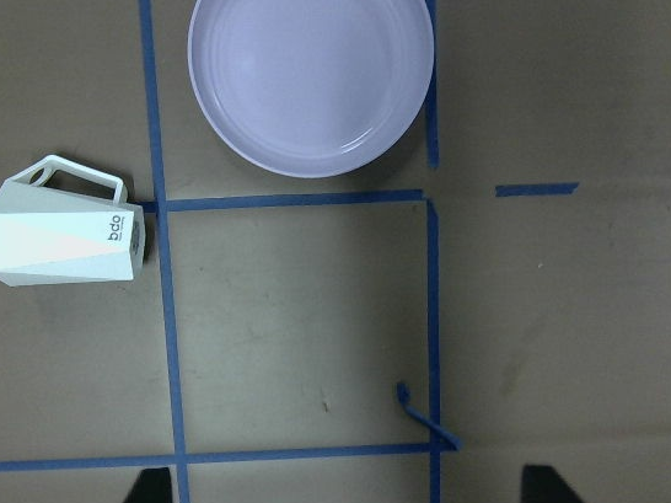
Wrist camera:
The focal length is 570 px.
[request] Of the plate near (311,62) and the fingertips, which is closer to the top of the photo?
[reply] The plate near (311,62).
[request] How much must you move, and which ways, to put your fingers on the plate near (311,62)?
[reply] 0.8 centimetres to the left, then 19.6 centimetres up, then 34.1 centimetres forward.
